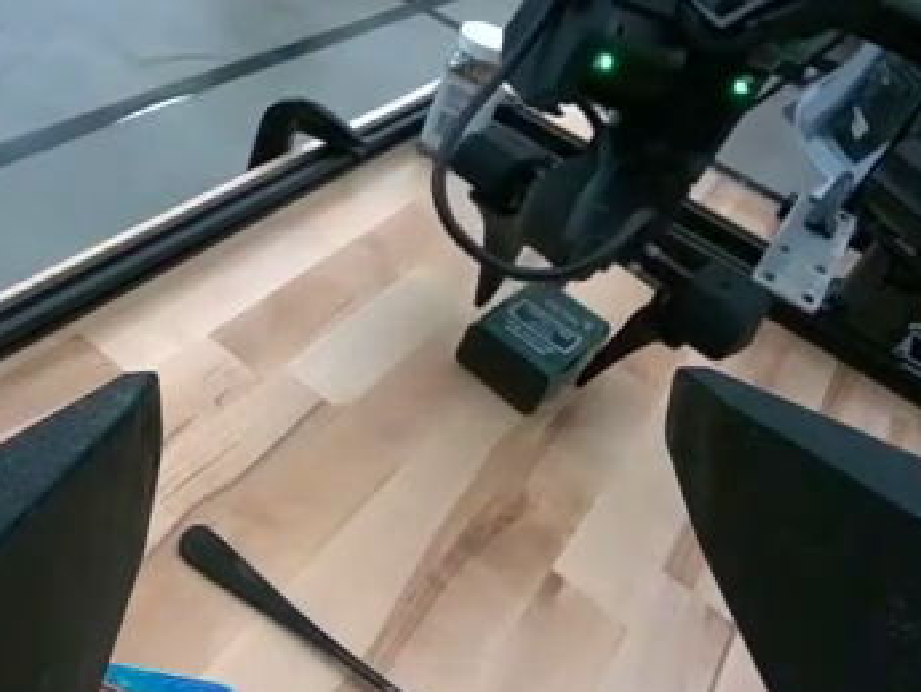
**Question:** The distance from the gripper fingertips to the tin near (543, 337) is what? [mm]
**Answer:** Approx. 415 millimetres.

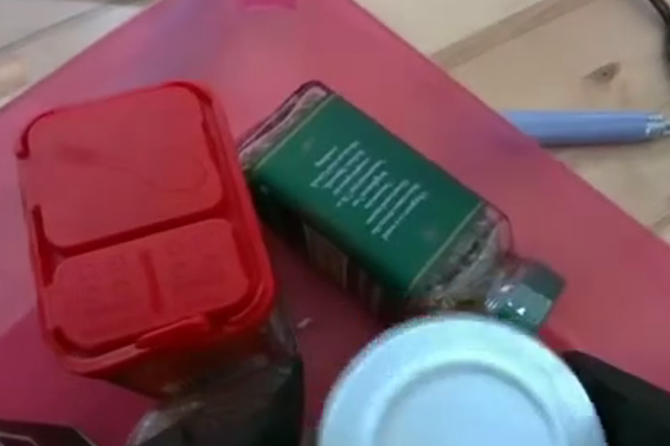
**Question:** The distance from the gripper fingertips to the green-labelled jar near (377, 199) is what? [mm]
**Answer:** Approx. 70 millimetres.

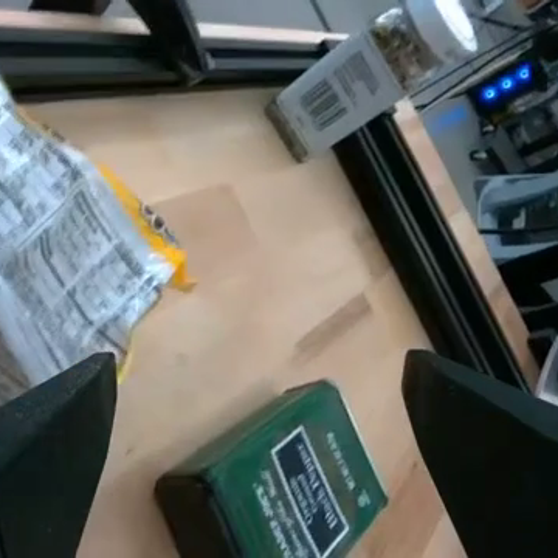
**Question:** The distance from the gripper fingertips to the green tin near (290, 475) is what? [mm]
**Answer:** Approx. 88 millimetres.

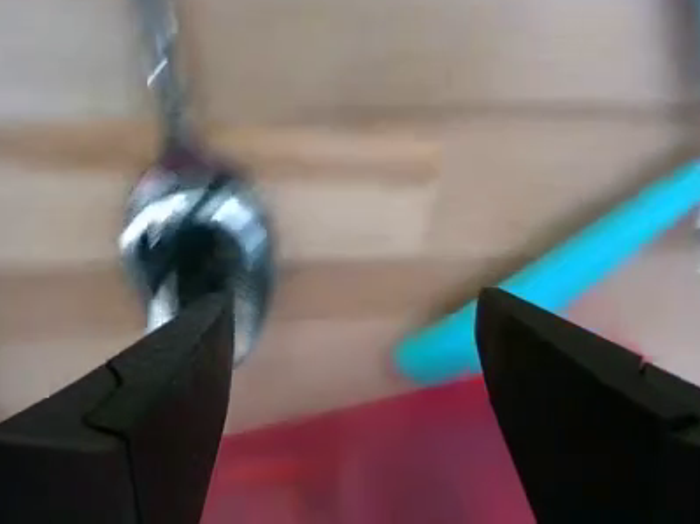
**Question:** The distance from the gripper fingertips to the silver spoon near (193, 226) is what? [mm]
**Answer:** Approx. 58 millimetres.

